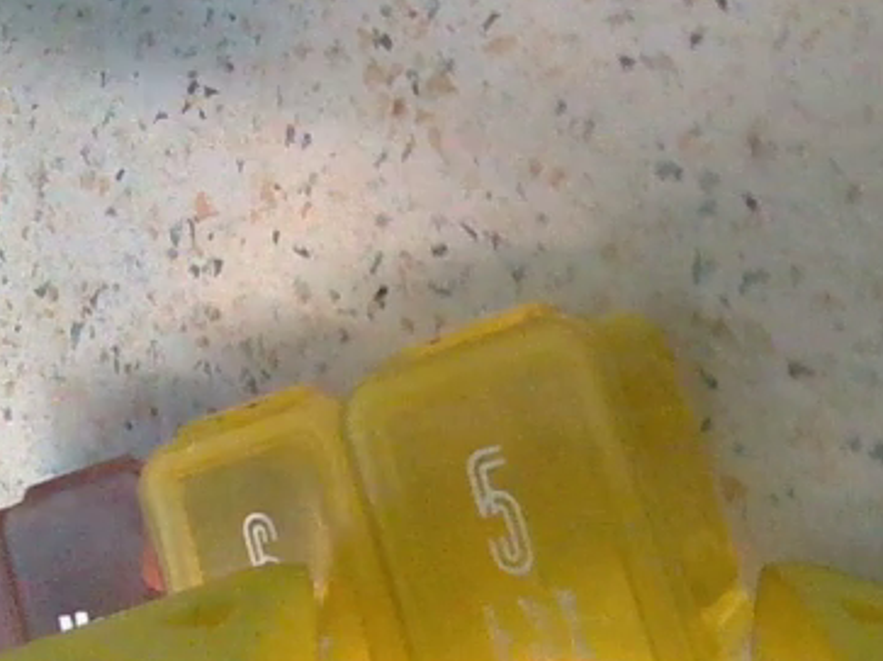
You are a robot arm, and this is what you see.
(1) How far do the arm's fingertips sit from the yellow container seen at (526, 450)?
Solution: From the fingertips, the distance to the yellow container seen at (526, 450) comes to 2.0 centimetres.
